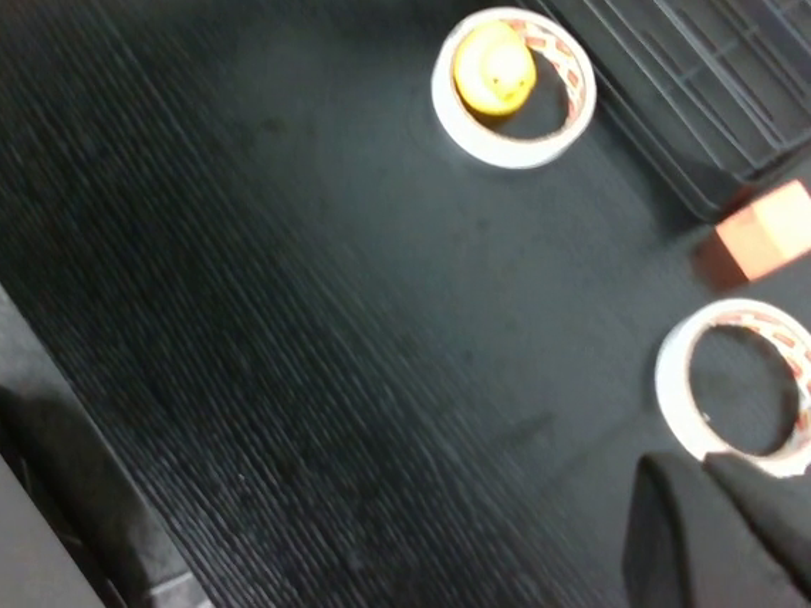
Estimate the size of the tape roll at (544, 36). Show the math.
Physical span ≈ 9.4 cm
Edges: (453, 29), (570, 145)
Apparent span = √((570 − 453)² + (145 − 29)²) = 165 px
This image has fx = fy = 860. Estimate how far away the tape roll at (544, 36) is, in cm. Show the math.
Distance = focal length × physical span ÷ apparent span = 860 × 9.4 ÷ 165 = 49.0 cm
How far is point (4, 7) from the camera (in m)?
0.470
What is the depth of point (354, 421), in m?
0.440
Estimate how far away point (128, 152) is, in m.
0.459
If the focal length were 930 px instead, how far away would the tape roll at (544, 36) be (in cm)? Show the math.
Distance = focal length × physical span ÷ apparent span = 930 × 9.4 ÷ 165 = 53.0 cm
